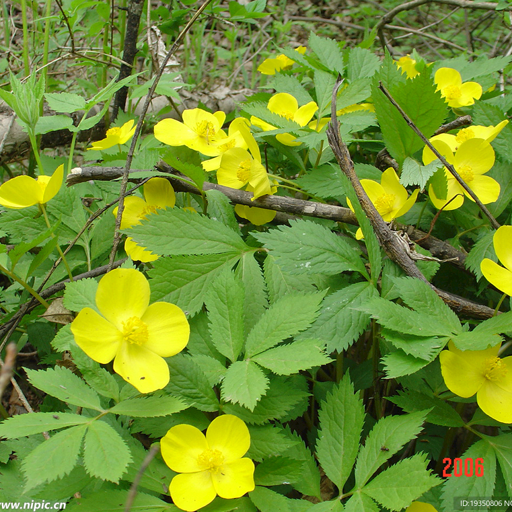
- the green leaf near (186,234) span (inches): 2
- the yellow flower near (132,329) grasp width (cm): 4
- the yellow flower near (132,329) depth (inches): 7
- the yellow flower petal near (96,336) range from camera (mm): 182
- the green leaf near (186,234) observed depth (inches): 9
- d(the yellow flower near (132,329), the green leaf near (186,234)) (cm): 5
